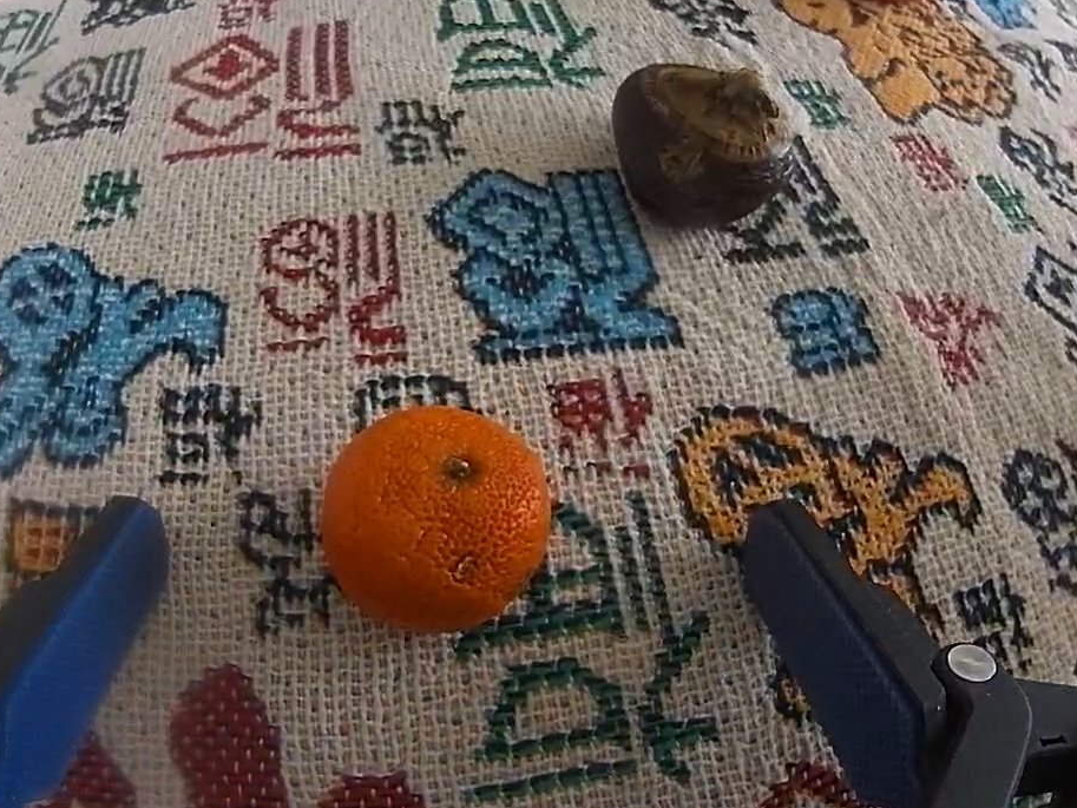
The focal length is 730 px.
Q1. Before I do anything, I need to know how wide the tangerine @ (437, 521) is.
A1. roughly 3.2 centimeters

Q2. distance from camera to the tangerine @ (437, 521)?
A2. Its depth is about 9.0 centimeters.

